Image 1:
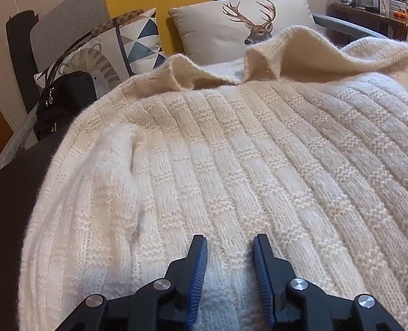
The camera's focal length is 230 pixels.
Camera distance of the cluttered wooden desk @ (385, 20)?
~0.610 metres
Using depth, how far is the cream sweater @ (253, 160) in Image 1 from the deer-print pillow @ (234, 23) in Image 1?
~0.637 metres
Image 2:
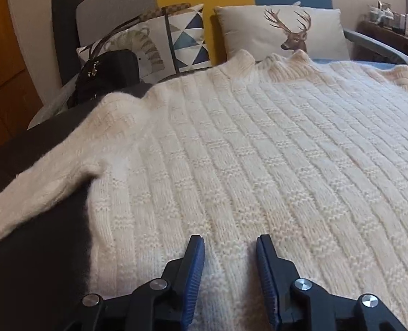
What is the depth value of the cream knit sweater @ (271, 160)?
~0.168 metres
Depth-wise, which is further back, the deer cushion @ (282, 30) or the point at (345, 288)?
The deer cushion @ (282, 30)
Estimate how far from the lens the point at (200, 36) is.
~0.702 metres
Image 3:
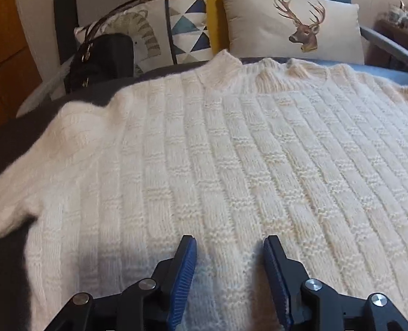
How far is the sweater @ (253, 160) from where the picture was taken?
~0.163 metres
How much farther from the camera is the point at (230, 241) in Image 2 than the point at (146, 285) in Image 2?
~0.047 metres
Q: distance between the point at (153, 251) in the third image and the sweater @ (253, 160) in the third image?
~0.094 metres
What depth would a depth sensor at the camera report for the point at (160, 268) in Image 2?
~0.119 metres
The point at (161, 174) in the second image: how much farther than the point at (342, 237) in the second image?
~0.067 metres
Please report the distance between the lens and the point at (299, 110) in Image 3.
~0.201 metres
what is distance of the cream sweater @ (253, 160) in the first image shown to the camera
~0.156 metres
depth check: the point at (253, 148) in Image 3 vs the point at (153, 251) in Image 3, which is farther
The point at (253, 148) in Image 3
